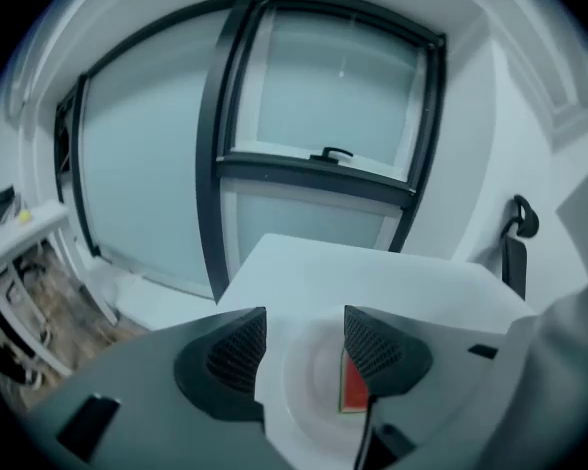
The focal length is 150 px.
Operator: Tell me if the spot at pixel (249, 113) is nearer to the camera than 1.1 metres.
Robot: yes
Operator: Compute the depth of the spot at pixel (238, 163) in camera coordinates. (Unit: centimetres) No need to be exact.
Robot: 54 centimetres
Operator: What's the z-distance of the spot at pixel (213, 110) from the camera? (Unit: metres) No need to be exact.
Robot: 0.42 metres
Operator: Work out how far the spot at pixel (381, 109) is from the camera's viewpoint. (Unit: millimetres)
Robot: 447 millimetres
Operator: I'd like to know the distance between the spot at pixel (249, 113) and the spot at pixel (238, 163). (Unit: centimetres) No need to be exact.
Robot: 22 centimetres
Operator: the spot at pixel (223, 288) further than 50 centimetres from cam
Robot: yes
